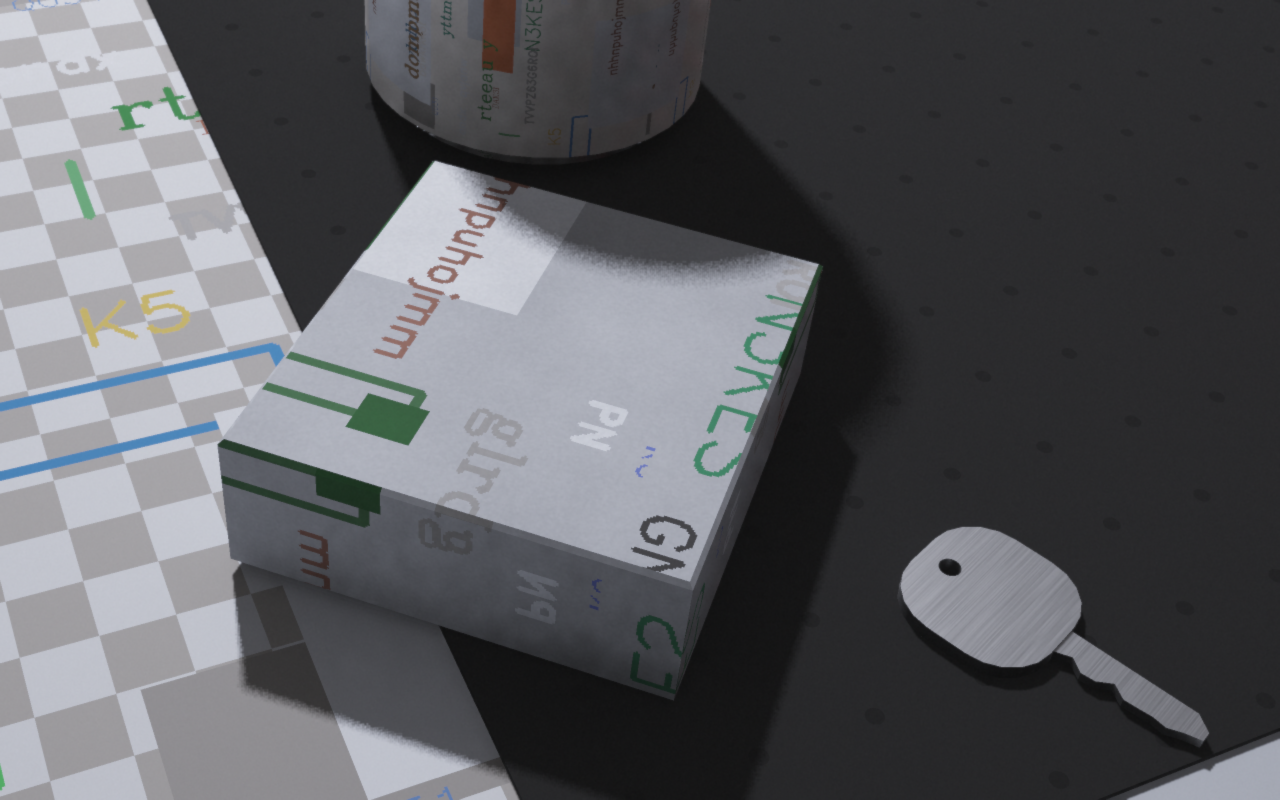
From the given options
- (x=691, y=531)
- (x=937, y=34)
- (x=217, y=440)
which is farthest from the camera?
(x=937, y=34)

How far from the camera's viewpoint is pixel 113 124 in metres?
0.362

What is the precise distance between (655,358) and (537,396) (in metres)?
0.022

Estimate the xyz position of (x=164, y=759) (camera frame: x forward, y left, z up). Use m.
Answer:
(0.245, 0.071, -0.054)

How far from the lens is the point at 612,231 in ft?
0.989

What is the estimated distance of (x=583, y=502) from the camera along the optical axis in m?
0.251

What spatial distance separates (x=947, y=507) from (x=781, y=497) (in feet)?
0.099

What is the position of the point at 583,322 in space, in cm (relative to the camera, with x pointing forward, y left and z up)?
(28.2, 1.0, 1.3)

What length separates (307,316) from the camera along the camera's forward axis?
0.319 meters

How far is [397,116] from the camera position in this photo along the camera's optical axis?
0.372 meters

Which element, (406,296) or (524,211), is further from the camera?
(524,211)

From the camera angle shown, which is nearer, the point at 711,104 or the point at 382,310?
the point at 382,310

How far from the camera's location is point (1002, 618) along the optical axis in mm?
275

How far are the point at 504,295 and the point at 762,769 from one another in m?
0.092

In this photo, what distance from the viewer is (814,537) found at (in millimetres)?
288

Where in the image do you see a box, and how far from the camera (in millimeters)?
(526, 424), 262 millimeters

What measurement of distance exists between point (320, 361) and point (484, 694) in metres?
0.060

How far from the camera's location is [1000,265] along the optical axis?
35.2cm
